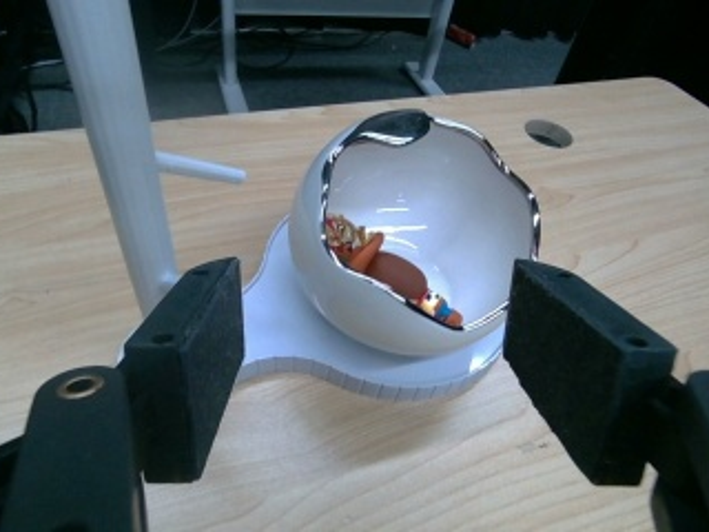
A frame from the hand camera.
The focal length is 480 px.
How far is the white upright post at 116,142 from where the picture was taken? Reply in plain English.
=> The camera is 5.8 in from the white upright post at 116,142.
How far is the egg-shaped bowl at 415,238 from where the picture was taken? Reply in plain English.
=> The camera is 12.3 in from the egg-shaped bowl at 415,238.
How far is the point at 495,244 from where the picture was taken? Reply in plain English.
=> The camera is 11.6 in from the point at 495,244.
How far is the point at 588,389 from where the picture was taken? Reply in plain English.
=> The camera is 3.0 in from the point at 588,389.
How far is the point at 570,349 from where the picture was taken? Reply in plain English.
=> The camera is 3.2 in from the point at 570,349.
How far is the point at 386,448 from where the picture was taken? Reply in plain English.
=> The camera is 10.0 in from the point at 386,448.
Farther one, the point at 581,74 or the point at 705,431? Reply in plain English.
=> the point at 581,74
